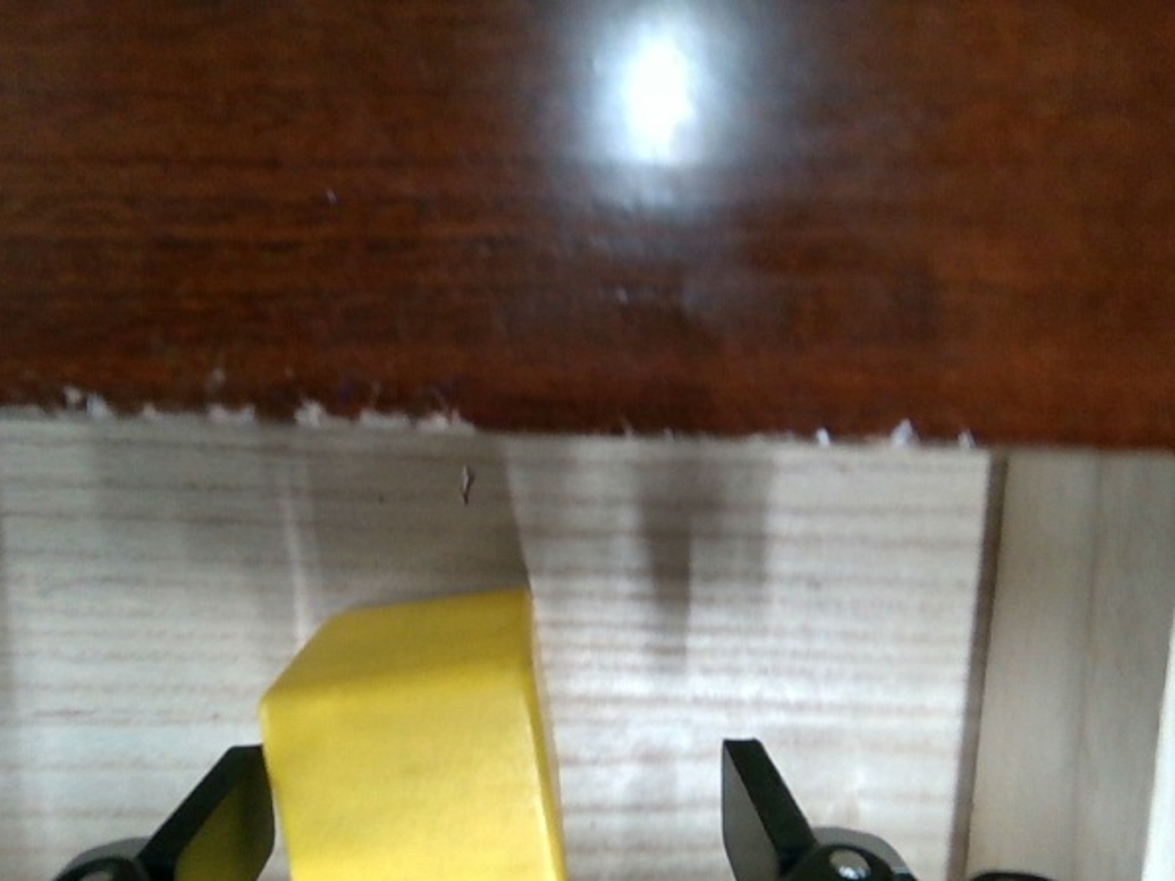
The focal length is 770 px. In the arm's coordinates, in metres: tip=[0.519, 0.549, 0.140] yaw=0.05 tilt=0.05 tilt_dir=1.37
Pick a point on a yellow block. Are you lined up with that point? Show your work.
Yellow block: at (421, 787)
Going straight down, the gripper lands at: (497, 755)
Error right in the image ≈ -0.012 m
Error up in the image ≈ 0.009 m (as if seen from straight overhead; perspective puts the point's pixel below the landing spot)
Image right, in the arm's axes = (cos(yaw), sin(yaw)) = (cos(0.05), sin(0.05)) = (0.999, 0.050)
Image up, in the arm's axes = (-sin(yaw), cos(yaw)) = (-0.050, 0.999)
Move = error right × image right + error up × image up = -0.012 × (0.999, 0.050) + 0.009 × (-0.050, 0.999) = (-0.012, 0.008) m
New position = tip + move = (0.519, 0.549) + (-0.012, 0.008) = (0.507, 0.557) m
Length of the move = √((-0.012)² + 0.008²) = 0.014 m
Lined up (within 0.02 m)? 0.014 < 0.02, so yes
